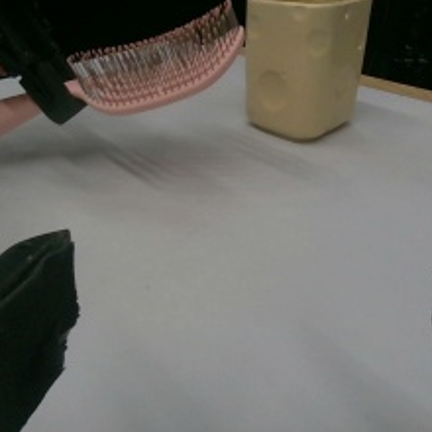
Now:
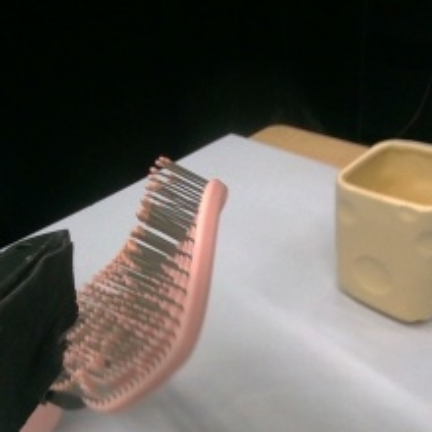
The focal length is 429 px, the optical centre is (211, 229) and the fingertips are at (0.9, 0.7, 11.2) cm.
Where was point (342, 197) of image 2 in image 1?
[251, 11]
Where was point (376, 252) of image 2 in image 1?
[275, 63]
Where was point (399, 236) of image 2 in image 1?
[293, 39]
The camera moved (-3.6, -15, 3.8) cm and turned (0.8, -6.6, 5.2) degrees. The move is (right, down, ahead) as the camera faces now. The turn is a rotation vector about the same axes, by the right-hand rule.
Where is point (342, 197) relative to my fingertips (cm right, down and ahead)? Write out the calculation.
Match in image 1: (251, 11)
Lens distortion: small
Corrected for the turn = (251, 11) rotated by (-0.8, 6.6, -5.2) degrees = (281, 10)
Shift in y = 10 - 197 = -187 px
Pixels from centre = 10 - 229 = -219 px
Depth = (focal length * move down - pixels from centre * move ahead) / shift = (429 * (-15) - (-219) * 3.8) / (-187) = (-6435 - (-832.2)) / (-187) = -5602.8 / (-187) = 30.0 cm
Right of the camera = (x - centre x) * depth / focal length = (342 - 211) * 30.0 / 429 = 9.2 cm
Down from the camera = (y - centre y) * depth / focal length = (197 - 229) * 30.0 / 429 = -2.2 cm
Offset = (right, down, depth) - fingertips = (9.2, -2.2, 30.0) - (0.9, 0.7, 11.2) = (8.3, -2.9, 18.8) cm
Between the fingers? no
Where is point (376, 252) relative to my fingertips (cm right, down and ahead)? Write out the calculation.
Match in image 1: (275, 63)
Lens distortion: small
Corrected for the turn = (275, 63) rotated by (-0.8, 6.6, -5.2) degrees = (311, 59)
Shift in y = 59 - 252 = -193 px
Pixels from centre = 59 - 229 = -170 px
Depth = (focal length * move down - pixels from centre * move ahead) / shift = (429 * (-15) - (-170) * 3.8) / (-193) = (-6435 - (-646)) / (-193) = -5789 / (-193) = 30.0 cm
Right of the camera = (x - centre x) * depth / focal length = (376 - 211) * 30.0 / 429 = 11.5 cm
Down from the camera = (y - centre y) * depth / focal length = (252 - 229) * 30.0 / 429 = 1.6 cm
Offset = (right, down, depth) - fingertips = (11.5, 1.6, 30.0) - (0.9, 0.7, 11.2) = (10.6, 0.9, 18.8) cm
Between the fingers? no
